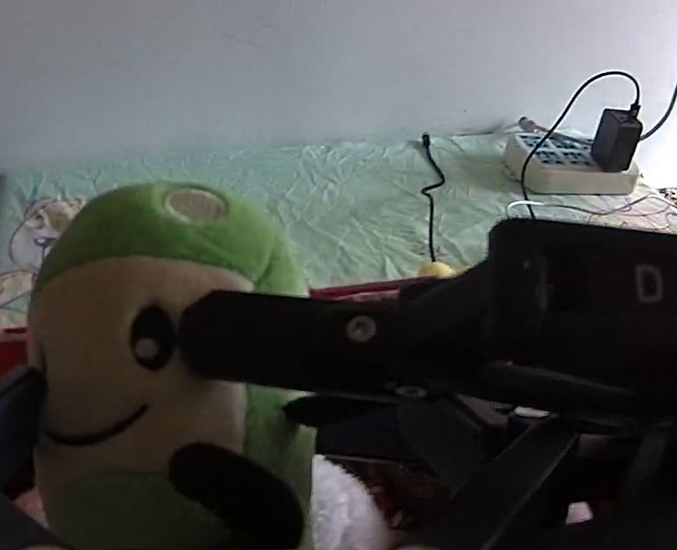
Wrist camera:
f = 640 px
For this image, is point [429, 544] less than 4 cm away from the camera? No
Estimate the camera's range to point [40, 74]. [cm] 55.1 cm.
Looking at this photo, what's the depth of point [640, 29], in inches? Roughly 32.4 in.
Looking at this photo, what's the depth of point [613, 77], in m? The camera is 0.852 m from point [613, 77].
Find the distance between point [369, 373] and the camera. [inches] Looks like 4.3 in.
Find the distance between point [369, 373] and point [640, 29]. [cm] approx 91.7 cm
